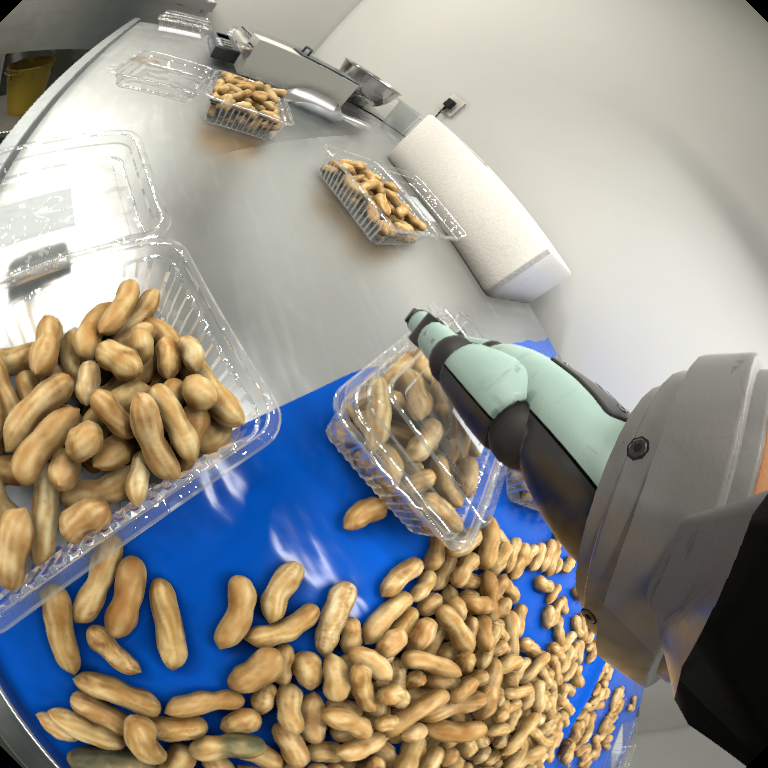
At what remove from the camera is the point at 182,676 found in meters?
0.078

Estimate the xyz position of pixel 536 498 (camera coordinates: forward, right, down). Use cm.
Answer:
(6.1, 3.4, 2.5)

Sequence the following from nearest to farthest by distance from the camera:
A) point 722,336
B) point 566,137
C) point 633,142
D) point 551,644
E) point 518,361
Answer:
point 518,361 < point 551,644 < point 722,336 < point 633,142 < point 566,137

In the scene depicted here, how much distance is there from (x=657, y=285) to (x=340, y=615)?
943 mm

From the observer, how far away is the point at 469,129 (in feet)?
2.707

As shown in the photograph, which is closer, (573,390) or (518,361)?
(573,390)

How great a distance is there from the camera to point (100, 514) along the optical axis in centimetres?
7.9

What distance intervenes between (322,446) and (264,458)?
0.130 feet

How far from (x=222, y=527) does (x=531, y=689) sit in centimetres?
28.4

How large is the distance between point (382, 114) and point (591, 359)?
50.28 inches

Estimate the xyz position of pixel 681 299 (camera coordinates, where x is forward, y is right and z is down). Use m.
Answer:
(0.545, 0.769, -0.218)

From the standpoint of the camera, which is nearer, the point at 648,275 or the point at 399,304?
the point at 399,304

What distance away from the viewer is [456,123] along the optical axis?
0.847 m

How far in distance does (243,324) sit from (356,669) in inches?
8.24

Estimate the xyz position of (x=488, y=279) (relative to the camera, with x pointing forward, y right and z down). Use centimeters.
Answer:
(52.6, 18.7, -18.7)

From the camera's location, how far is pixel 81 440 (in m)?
0.076

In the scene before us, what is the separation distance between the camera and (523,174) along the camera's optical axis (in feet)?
2.492

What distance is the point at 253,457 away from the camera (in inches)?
6.25

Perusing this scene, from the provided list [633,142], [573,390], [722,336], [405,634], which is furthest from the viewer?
[633,142]

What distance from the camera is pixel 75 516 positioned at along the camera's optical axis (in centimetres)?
7.1

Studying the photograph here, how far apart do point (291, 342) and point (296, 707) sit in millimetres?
219

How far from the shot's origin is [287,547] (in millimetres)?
147
